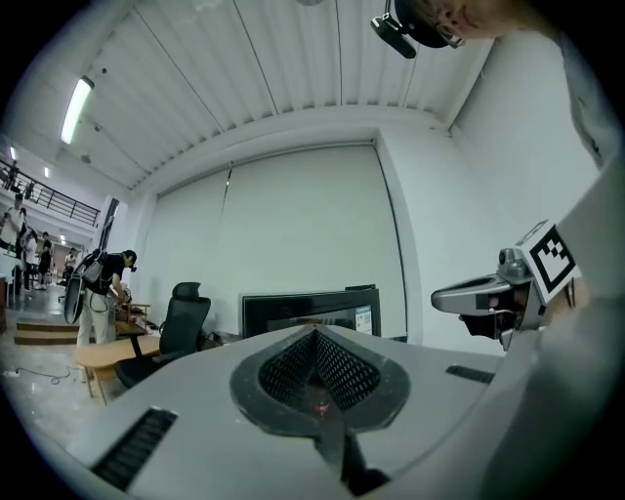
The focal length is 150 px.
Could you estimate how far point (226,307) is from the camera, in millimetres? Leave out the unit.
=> 1227
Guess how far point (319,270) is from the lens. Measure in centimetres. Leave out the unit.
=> 117.7
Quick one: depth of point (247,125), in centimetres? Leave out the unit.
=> 134.5
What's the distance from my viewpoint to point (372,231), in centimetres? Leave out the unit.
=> 117.8
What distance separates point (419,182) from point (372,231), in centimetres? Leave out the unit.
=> 59.8
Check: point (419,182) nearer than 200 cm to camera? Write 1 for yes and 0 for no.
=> 1
